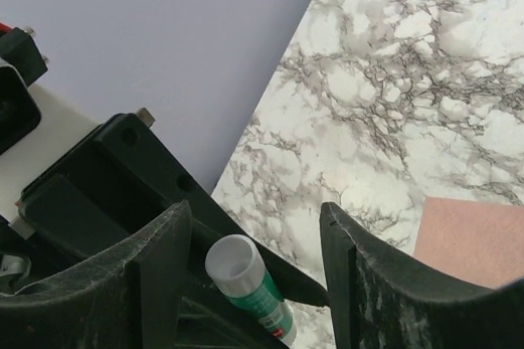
I need the width of the glue stick @ (251, 288). around 1.7 cm
What's the distance to the glue stick @ (251, 288) from the camera position? around 14.2 cm
